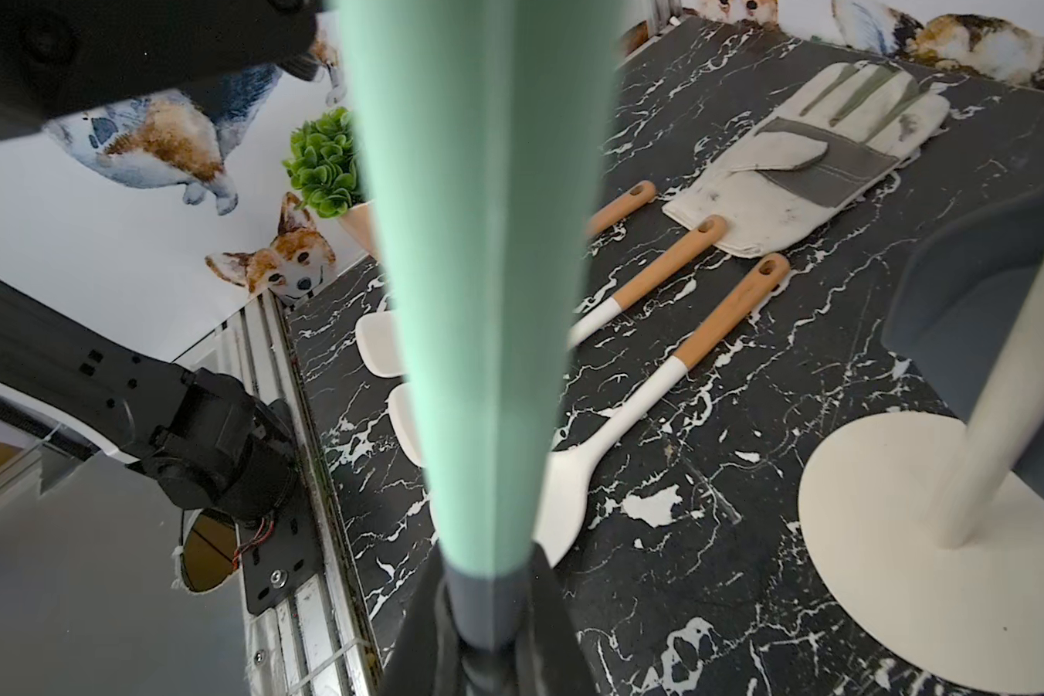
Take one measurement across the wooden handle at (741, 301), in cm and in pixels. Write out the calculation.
Real span ≈ 12.3 cm
Edges: (684, 363), (783, 257)
Apparent span = √((783 − 684)² + (363 − 257)²) = 145 px
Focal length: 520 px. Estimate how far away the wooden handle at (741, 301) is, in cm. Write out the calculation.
Distance = focal length × real span ÷ apparent span = 520 × 12.3 ÷ 145 = 44.1 cm
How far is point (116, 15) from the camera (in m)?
0.08
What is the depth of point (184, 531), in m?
0.50
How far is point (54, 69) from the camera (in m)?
0.08
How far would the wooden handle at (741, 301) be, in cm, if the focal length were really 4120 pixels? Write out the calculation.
Distance = focal length × real span ÷ apparent span = 4120 × 12.3 ÷ 145 = 349.5 cm
